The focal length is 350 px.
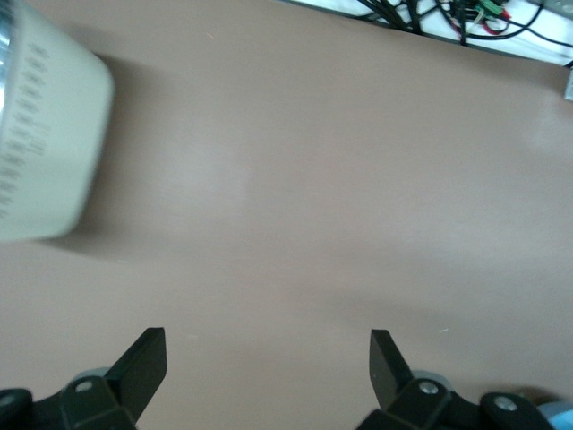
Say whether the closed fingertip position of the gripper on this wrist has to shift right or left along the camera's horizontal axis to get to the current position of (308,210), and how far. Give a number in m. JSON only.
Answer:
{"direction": "right", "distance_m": 0.036}

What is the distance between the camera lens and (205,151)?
45.9 centimetres

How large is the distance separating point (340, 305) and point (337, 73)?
0.306 meters

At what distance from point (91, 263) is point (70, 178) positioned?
0.394 ft

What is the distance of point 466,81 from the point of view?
1.477ft

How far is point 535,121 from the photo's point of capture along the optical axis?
0.450 meters

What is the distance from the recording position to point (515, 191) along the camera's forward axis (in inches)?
17.84

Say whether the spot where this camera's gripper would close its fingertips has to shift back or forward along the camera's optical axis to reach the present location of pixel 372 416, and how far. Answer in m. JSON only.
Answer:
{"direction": "back", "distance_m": 0.077}

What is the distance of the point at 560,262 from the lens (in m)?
0.454

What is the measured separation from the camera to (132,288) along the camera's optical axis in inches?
18.37

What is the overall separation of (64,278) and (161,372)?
1.338 ft

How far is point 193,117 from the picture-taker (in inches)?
18.05

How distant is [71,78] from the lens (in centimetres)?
37.8

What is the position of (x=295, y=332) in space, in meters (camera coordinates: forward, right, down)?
(0.464, 0.009, 0.152)

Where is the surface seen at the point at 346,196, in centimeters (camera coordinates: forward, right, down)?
(45.7, 7.5, -2.9)

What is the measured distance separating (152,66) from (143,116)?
0.067m

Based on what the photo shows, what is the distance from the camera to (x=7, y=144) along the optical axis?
323 mm

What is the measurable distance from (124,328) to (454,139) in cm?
50.9

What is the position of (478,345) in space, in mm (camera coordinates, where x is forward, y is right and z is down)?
(460, 253, 169)

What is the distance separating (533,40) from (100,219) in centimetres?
61.3

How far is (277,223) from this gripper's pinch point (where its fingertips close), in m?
0.301

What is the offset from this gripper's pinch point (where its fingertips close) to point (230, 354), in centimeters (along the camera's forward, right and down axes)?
(30.2, -6.9, 12.0)
